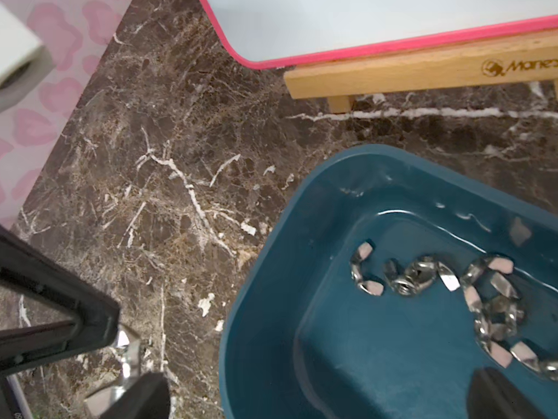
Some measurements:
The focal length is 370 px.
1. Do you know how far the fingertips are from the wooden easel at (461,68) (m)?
It's 0.173 m.
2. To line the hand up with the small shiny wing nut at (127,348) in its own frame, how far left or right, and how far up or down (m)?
Move 0.175 m left and 0.195 m down.
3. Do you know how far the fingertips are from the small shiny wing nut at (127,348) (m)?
It's 0.319 m.
